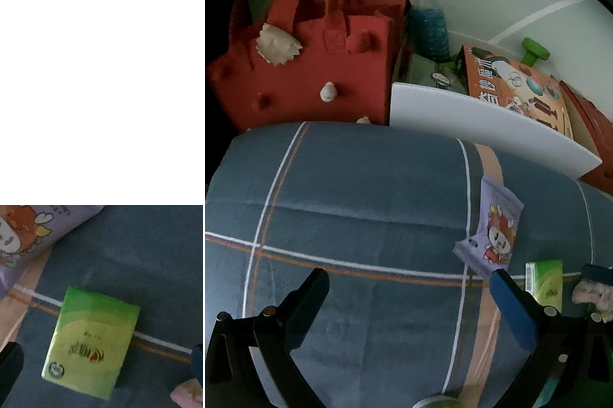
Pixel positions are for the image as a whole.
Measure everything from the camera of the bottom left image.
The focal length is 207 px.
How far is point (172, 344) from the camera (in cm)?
13.7
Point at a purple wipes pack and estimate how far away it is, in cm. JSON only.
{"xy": [31, 225], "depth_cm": 12.8}
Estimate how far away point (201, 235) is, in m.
0.146
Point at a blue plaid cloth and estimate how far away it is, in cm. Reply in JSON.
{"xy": [186, 255], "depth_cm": 14.4}
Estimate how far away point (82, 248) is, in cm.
14.8
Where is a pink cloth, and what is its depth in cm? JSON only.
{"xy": [193, 400], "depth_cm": 10.9}
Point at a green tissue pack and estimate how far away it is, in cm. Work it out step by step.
Pixel: (92, 343)
Edges: (53, 332), (126, 354)
Size in pixels = √((126 - 53)² + (354 - 332)²) = 76 px
Physical size ≈ 4.5 cm
Depth = focal length × physical size / size in pixels = 207 × 4.5 / 76 = 12.3 cm
